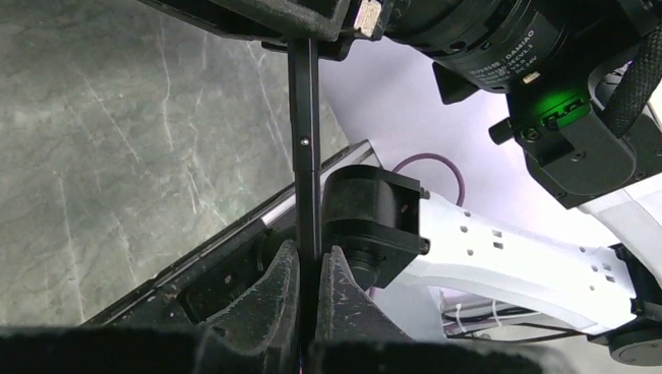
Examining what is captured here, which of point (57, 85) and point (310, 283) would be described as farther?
point (57, 85)

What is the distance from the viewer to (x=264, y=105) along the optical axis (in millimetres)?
482

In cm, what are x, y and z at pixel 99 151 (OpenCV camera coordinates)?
(-16.3, -2.5, 31.1)

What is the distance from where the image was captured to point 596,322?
0.35 metres

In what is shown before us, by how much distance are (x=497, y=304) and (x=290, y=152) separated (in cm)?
36.3

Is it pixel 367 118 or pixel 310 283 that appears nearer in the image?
pixel 310 283

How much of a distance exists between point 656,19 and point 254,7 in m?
0.16

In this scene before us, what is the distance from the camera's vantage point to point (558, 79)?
192 mm

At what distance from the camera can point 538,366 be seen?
0.104 ft

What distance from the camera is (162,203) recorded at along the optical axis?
1.107 ft

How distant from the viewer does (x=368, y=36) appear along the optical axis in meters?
0.12

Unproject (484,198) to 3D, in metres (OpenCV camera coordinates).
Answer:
(0.209, 0.016, 0.595)

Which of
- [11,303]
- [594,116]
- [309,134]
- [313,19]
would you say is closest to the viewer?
[313,19]

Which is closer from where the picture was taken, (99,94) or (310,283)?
(310,283)

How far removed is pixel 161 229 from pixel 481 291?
9.80 inches

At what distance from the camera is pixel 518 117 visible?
0.660 feet

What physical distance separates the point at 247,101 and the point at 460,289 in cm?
28.0

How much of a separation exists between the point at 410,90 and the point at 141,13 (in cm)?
33.5

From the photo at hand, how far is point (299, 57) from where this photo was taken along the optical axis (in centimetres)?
11.3

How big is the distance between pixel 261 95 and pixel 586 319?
37.5cm

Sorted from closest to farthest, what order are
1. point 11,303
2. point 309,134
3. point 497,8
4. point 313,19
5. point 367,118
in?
1. point 313,19
2. point 309,134
3. point 497,8
4. point 11,303
5. point 367,118

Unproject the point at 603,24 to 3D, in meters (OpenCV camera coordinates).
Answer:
(0.114, -0.068, 0.182)

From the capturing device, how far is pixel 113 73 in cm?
34.2
